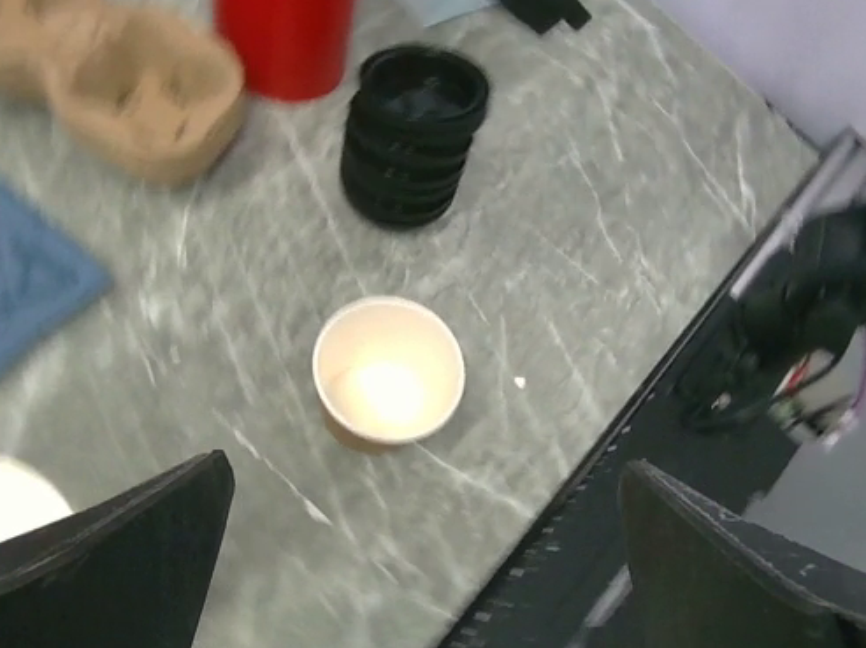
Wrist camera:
What is the current distance between the fingertips and the red tumbler at 285,18 (inches)?
Around 16.9 inches to the red tumbler at 285,18.
